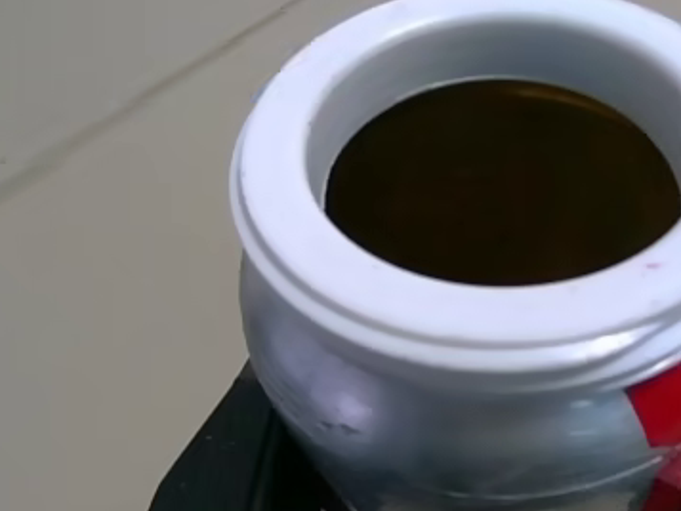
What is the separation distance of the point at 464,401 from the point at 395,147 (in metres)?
0.038

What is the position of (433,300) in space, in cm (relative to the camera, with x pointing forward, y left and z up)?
(6.3, -0.8, -0.4)

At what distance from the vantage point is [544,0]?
84mm

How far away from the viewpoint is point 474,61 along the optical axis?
0.291ft

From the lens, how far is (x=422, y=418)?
0.217 ft

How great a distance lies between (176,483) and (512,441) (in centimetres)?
4.0

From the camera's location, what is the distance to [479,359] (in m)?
0.060

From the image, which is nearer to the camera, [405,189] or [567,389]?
[567,389]

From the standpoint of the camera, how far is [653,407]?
64 mm

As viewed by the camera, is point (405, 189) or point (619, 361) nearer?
point (619, 361)

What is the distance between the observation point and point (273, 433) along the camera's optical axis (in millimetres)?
90

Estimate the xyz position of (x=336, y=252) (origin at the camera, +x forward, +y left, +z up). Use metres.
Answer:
(0.068, 0.000, 0.000)

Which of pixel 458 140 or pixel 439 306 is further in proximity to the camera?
pixel 458 140

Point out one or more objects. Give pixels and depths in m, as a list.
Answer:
- uncapped bottle (502, 334): 0.060 m

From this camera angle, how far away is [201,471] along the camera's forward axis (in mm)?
85

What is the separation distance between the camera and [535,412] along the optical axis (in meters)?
0.063

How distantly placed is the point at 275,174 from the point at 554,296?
2.9cm

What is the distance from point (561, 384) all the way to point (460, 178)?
1.57 inches
